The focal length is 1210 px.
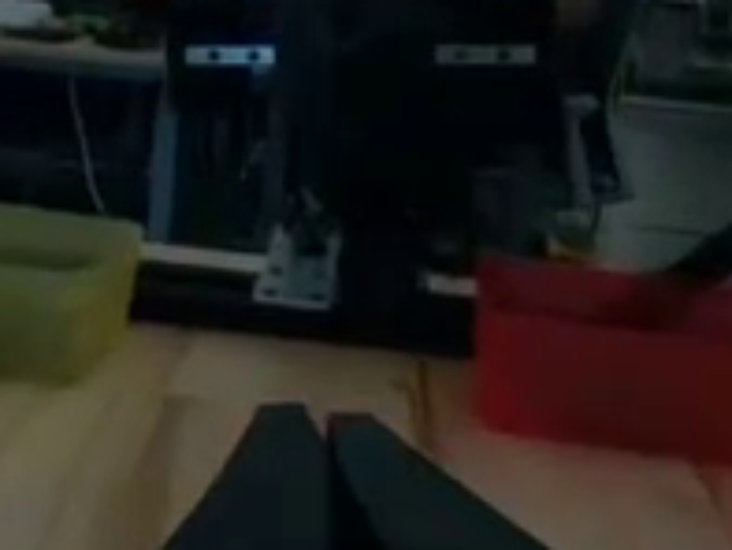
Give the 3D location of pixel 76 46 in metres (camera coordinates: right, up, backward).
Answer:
(-0.674, 0.530, -2.731)

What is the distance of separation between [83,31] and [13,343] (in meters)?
2.372

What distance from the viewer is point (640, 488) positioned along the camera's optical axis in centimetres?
60.5

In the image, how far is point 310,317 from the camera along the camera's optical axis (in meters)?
0.760

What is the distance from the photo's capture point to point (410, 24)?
0.587 meters

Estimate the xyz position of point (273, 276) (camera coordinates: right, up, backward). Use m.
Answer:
(-0.063, -0.001, -0.799)

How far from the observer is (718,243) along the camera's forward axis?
756 millimetres

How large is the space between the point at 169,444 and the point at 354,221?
0.755 feet

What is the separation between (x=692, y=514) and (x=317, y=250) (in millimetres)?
351

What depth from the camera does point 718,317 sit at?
725 millimetres

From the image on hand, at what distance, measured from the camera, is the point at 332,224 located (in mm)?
807

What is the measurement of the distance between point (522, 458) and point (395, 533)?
1.806 feet

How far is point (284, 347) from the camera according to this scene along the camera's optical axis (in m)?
0.739

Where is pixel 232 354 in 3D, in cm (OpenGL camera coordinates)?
(-8.2, -4.8, -72.0)

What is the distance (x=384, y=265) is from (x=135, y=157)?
2474mm

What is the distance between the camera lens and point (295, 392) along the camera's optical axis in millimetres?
672

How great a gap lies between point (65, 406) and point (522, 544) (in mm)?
561

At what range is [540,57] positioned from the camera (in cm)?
60.9
